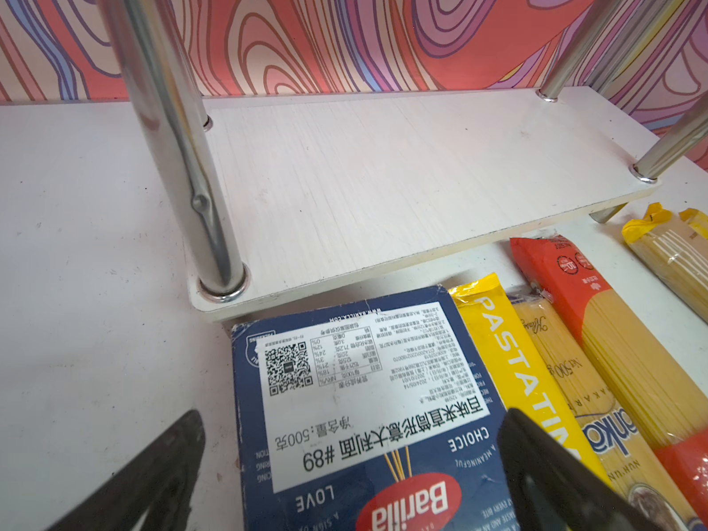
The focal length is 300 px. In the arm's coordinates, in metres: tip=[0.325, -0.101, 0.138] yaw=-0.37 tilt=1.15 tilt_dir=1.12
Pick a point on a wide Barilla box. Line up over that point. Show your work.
Wide Barilla box: pixel (369, 404)
Going straight down, the gripper lands at: (329, 454)
Gap right in the image: about 0.020 m
Gap up in the image: about 0.021 m
Image right, in the arm's axes = (cos(yaw), sin(yaw)) = (cos(-0.37), sin(-0.37)) = (0.932, -0.362)
Image up, in the arm's axes = (-sin(yaw), cos(yaw)) = (0.362, 0.932)
Move = gap right * image right + gap up * image up = 0.020 * (0.932, -0.362) + 0.021 * (0.362, 0.932) = (0.026, 0.012) m
New position = tip + move = (0.325, -0.101) + (0.026, 0.012) = (0.351, -0.089) m
Distance to move = sqrt(0.026^2 + 0.012^2) = 0.029 m
Already lined up (within 0.02 m)? 0.029 >= 0.02, so no
